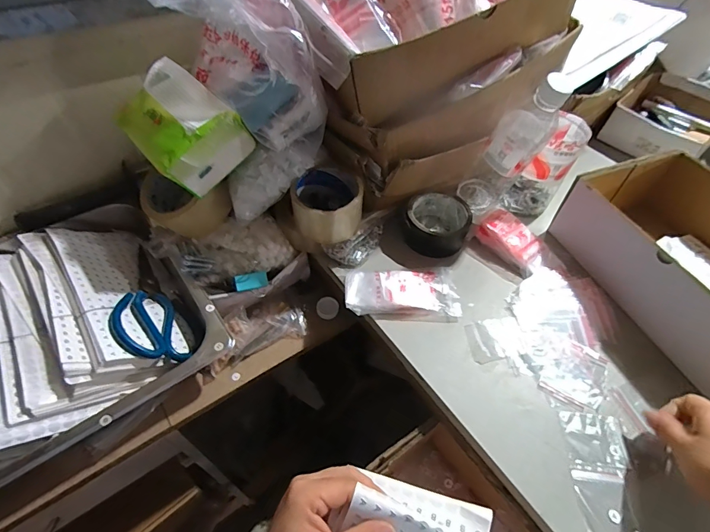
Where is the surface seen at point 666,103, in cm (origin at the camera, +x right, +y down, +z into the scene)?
(68.1, -35.6, 83.4)

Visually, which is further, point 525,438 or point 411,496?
point 525,438

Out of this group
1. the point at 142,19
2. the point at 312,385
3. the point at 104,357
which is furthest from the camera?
the point at 312,385

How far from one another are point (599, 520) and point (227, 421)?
62.3cm

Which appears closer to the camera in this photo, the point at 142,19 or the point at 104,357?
the point at 104,357

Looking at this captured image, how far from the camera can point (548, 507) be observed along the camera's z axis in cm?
35.8

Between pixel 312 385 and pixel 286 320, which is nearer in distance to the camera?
pixel 286 320

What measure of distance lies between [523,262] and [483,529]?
325 mm

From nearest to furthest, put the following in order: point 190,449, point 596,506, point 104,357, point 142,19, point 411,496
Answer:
point 411,496
point 596,506
point 104,357
point 142,19
point 190,449

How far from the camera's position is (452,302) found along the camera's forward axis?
0.490 m

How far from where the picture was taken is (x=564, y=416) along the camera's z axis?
41.0 cm

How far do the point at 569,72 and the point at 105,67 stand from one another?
0.675m

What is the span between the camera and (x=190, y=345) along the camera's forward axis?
495 millimetres

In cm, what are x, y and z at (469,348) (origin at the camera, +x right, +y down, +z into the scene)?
(13.5, 9.7, 45.4)

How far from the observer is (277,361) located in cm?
52.1

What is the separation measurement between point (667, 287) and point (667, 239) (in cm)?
13.8

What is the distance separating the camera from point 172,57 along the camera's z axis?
495 millimetres

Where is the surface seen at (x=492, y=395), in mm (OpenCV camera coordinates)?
(150, 142, 423)

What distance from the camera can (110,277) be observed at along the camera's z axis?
1.685 ft

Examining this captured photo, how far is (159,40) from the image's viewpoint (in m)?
0.480

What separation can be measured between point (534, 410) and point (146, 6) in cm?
64.2

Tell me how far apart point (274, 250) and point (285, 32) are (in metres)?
0.254

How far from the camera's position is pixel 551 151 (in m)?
0.513
